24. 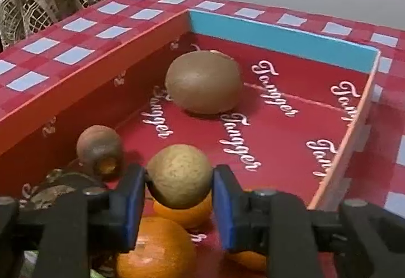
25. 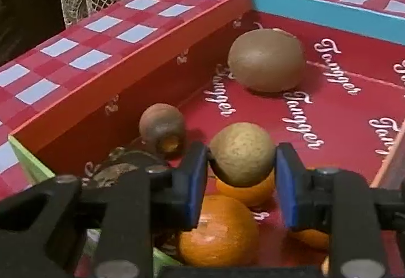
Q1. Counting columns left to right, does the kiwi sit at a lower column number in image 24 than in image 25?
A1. yes

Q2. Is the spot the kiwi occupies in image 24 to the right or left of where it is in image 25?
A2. left

